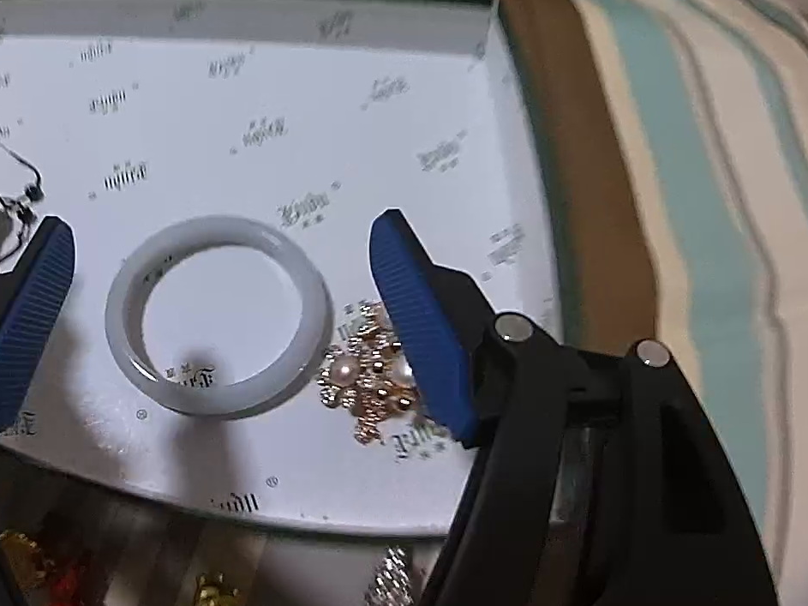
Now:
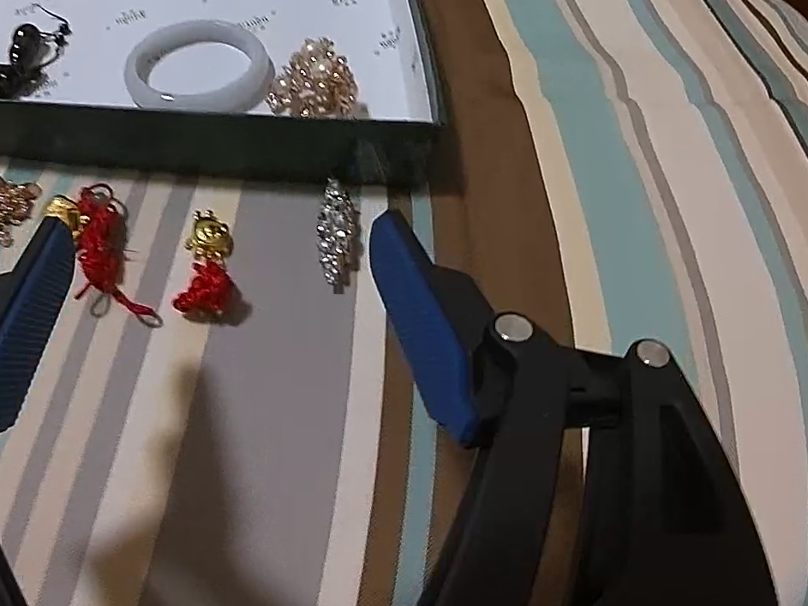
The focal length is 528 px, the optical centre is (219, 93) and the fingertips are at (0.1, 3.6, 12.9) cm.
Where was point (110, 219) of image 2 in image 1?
[82, 576]
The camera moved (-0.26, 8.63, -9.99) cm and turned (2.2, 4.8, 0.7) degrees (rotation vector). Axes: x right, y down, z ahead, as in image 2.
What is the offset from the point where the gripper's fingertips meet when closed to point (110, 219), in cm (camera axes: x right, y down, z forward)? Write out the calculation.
Same point in image 1: (82, 576)
Lens distortion: too large to triangulate
Estimated depth: about 18.4 cm
Right of the camera = (x - centre x) * depth / focal length = (110 - 219) * 18.4 / 528 = -3.8 cm
Down from the camera = (y - centre y) * depth / focal length = (219 - 93) * 18.4 / 528 = 4.4 cm
From the fingertips = (right, down, depth) - fingertips = (-3.8, 4.4, 18.4) - (0.1, 3.6, 12.9) = (-3.9, 0.8, 5.5) cm
Would closing now pinch that exact spot? no
